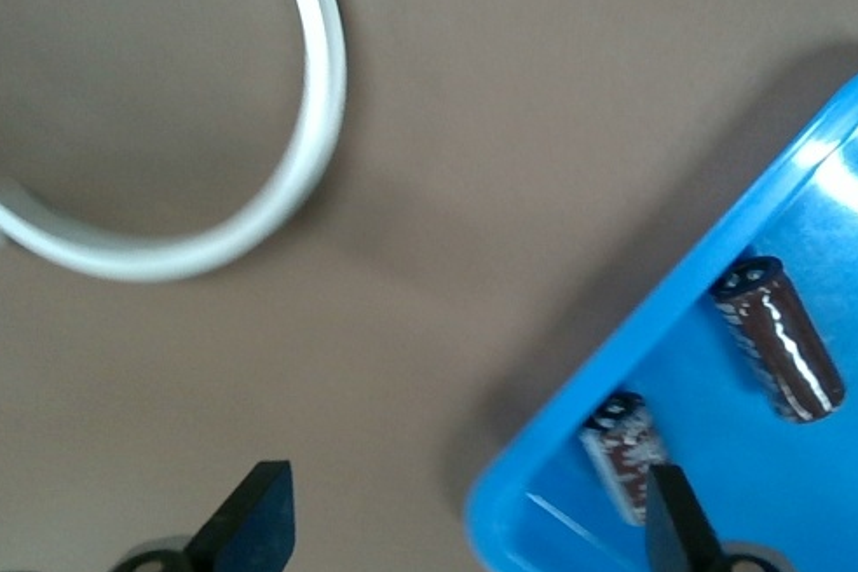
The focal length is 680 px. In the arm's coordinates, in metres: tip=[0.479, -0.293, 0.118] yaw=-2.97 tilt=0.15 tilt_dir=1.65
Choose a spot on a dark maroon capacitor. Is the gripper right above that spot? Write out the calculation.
Dark maroon capacitor: at (755, 297)
Going straight down, the gripper lands at: (490, 331)
Offset right in the image ≈ 0.101 m
Offset up in the image ≈ 0.021 m
Image right, in the arm's axes = (cos(yaw), sin(yaw)) = (cos(-2.97), sin(-2.97)) = (-0.985, -0.171)
Image up, in the arm's axes = (-sin(yaw), cos(yaw)) = (0.171, -0.985)
Move = offset right × image right + offset up × image up = 0.101 × (-0.985, -0.171) + 0.021 × (0.171, -0.985) = (-0.096, -0.038) m
Target = tip + move = (0.479, -0.293) + (-0.096, -0.038) = (0.383, -0.331) m
Length of the move = √((-0.096)² + (-0.038)²) = 0.103 m
Lined up (within 0.02 m)? 0.103 ≥ 0.02, so no
